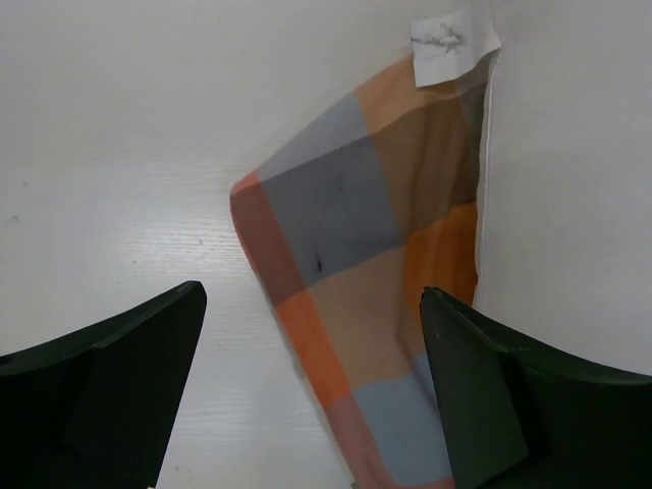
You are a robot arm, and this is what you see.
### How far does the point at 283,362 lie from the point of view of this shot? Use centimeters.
37.1 centimeters

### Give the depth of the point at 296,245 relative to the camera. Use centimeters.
35.6 centimeters

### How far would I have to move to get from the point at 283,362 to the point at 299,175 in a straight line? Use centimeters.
17.1 centimeters

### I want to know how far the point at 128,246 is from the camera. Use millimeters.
365 millimeters

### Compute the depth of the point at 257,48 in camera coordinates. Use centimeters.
35.9 centimeters

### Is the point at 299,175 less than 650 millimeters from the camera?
yes

